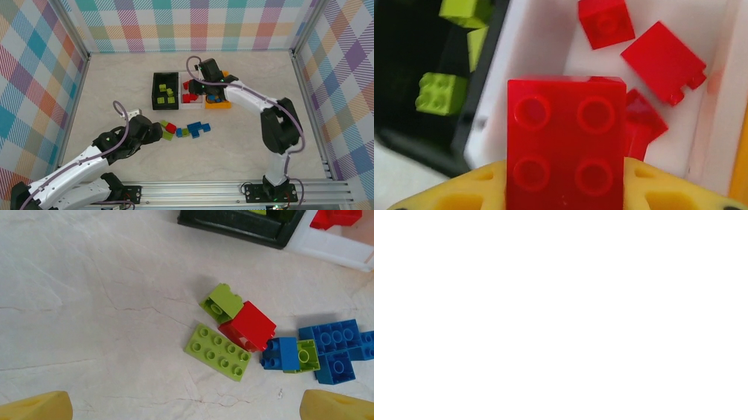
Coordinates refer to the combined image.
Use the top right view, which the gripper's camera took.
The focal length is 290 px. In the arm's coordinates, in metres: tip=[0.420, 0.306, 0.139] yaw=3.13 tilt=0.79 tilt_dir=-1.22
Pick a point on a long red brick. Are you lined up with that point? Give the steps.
Long red brick: pixel (566, 140)
Where the gripper would land, going straight down: (563, 176)
Error right in the picture ~ 0.010 m
Error up in the picture ~ 0.011 m
Picture right, in the arm's axes = (cos(yaw), sin(yaw)) = (cos(3.13), sin(3.13)) = (-1.000, 0.012)
Picture up, in the arm's axes = (-sin(yaw), cos(yaw)) = (-0.012, -1.000)
Move = error right * picture right + error up * picture up = 0.010 * (-1.000, 0.012) + 0.011 * (-0.012, -1.000) = (-0.010, -0.011) m
Goal = tip + move = (0.420, 0.306) + (-0.010, -0.011) = (0.410, 0.295) m
Length of the move = sqrt((-0.010)**2 + (-0.011)**2) = 0.015 m
Lined up (within 0.02 m)? 0.015 < 0.02, so yes
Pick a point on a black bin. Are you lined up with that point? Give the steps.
Black bin: pixel (392, 43)
Where the gripper would land, going straight down: (563, 176)
Error right in the picture ~ -0.161 m
Error up in the picture ~ 0.087 m
Picture right, in the arm's axes = (cos(yaw), sin(yaw)) = (cos(3.13), sin(3.13)) = (-1.000, 0.012)
Picture up, in the arm's axes = (-sin(yaw), cos(yaw)) = (-0.012, -1.000)
Move = error right * picture right + error up * picture up = -0.161 * (-1.000, 0.012) + 0.087 * (-0.012, -1.000) = (0.160, -0.089) m
Goal = tip + move = (0.420, 0.306) + (0.160, -0.089) = (0.580, 0.217) m
Length of the move = sqrt(0.160**2 + (-0.089)**2) = 0.183 m
Lined up (within 0.02 m)? 0.183 >= 0.02, so no
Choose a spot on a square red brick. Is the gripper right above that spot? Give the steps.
Square red brick: pixel (604, 18)
Where the gripper would land, going straight down: (563, 176)
Error right in the picture ~ 0.000 m
Error up in the picture ~ 0.089 m
Picture right, in the arm's axes = (cos(yaw), sin(yaw)) = (cos(3.13), sin(3.13)) = (-1.000, 0.012)
Picture up, in the arm's axes = (-sin(yaw), cos(yaw)) = (-0.012, -1.000)
Move = error right * picture right + error up * picture up = 0.000 * (-1.000, 0.012) + 0.089 * (-0.012, -1.000) = (-0.001, -0.089) m
Goal = tip + move = (0.420, 0.306) + (-0.001, -0.089) = (0.419, 0.217) m
Length of the move = sqrt((-0.001)**2 + (-0.089)**2) = 0.089 m
Lined up (within 0.02 m)? 0.089 >= 0.02, so no
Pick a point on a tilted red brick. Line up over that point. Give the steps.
Tilted red brick: pixel (664, 62)
Where the gripper would land, going straight down: (563, 176)
Error right in the picture ~ 0.034 m
Error up in the picture ~ 0.056 m
Picture right, in the arm's axes = (cos(yaw), sin(yaw)) = (cos(3.13), sin(3.13)) = (-1.000, 0.012)
Picture up, in the arm's axes = (-sin(yaw), cos(yaw)) = (-0.012, -1.000)
Move = error right * picture right + error up * picture up = 0.034 * (-1.000, 0.012) + 0.056 * (-0.012, -1.000) = (-0.035, -0.056) m
Goal = tip + move = (0.420, 0.306) + (-0.035, -0.056) = (0.385, 0.250) m
Length of the move = sqrt((-0.035)**2 + (-0.056)**2) = 0.066 m
Already lined up (within 0.02 m)? 0.066 >= 0.02, so no
